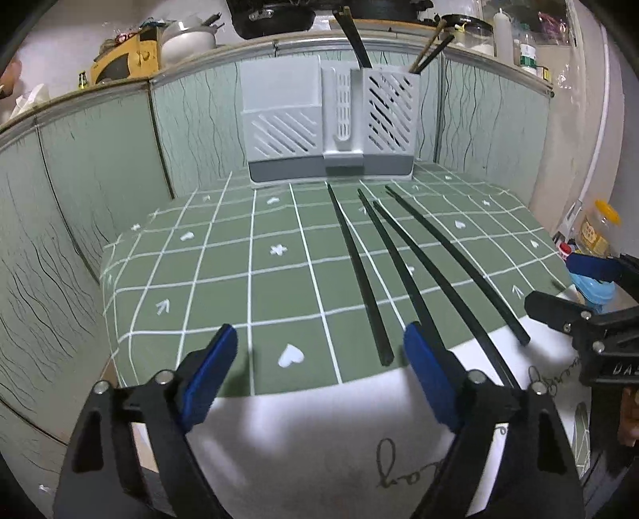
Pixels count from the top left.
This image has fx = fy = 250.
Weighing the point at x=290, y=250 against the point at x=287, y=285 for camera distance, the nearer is the point at x=287, y=285.
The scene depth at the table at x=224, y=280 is 0.184 m.
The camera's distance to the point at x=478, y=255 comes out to 0.196 m.
